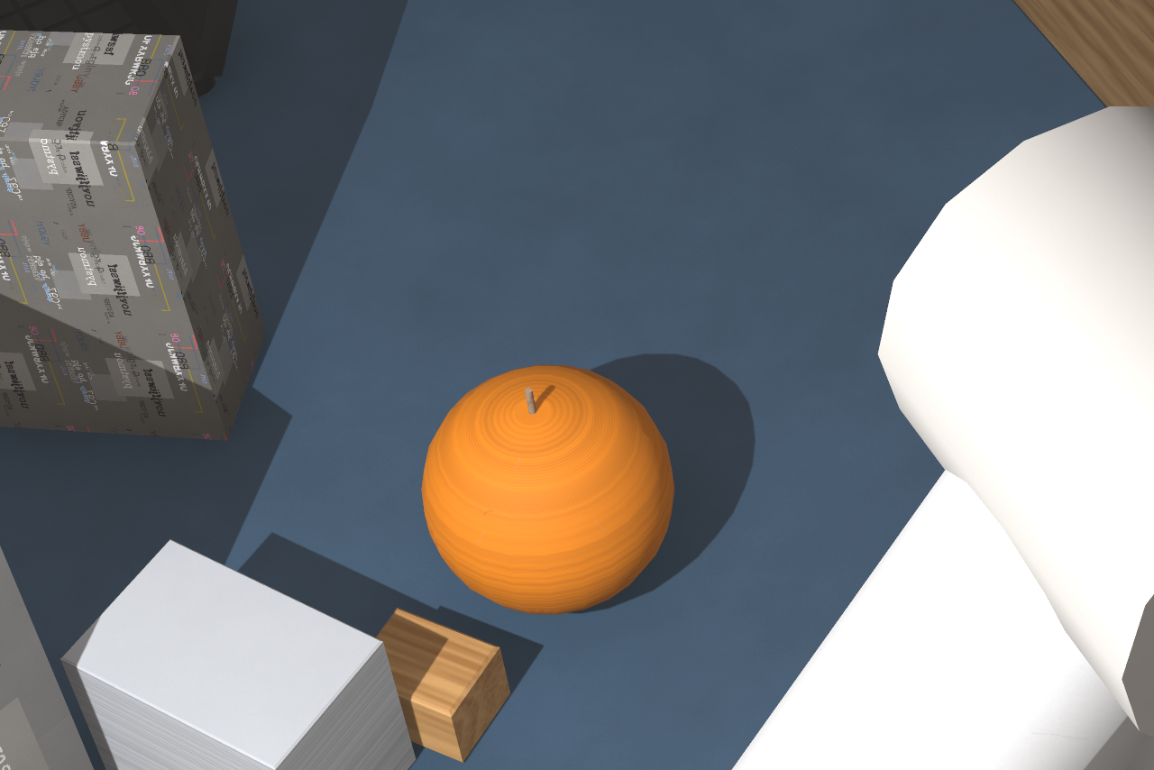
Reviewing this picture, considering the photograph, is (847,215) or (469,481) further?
(847,215)

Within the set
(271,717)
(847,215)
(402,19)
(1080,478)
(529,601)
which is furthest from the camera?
(402,19)

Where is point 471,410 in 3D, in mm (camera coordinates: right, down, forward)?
(-34, 8, 950)

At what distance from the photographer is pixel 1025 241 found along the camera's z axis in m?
0.561

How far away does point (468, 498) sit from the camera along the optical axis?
36.82 inches

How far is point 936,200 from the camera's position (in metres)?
1.092

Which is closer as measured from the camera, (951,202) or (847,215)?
(951,202)

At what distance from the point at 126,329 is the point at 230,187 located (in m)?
0.143

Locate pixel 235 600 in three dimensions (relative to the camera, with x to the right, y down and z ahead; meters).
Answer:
(-0.107, 0.068, 0.918)

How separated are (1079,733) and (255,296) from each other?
0.548m

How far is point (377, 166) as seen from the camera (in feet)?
3.750

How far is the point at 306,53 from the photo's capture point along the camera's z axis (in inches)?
47.04

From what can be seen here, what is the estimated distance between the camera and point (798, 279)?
1073mm

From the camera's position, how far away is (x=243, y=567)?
39.83 inches

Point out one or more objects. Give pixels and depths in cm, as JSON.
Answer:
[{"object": "block", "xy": [444, 682], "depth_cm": 93.3}]

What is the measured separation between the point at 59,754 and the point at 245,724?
0.227ft

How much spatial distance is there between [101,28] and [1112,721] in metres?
0.723

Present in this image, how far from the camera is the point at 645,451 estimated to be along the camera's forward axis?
3.099 feet
